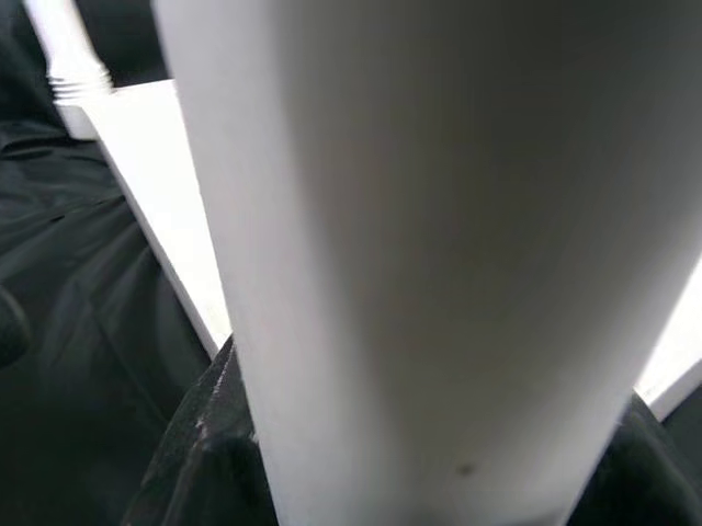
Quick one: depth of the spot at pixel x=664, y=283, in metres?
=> 0.050 m
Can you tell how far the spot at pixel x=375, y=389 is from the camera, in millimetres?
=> 53 mm
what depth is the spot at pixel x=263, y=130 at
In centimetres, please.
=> 4.4 cm
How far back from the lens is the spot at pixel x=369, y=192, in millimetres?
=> 44 mm
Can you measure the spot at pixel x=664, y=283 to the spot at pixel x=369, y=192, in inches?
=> 1.4 in
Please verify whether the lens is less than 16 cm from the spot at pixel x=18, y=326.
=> yes
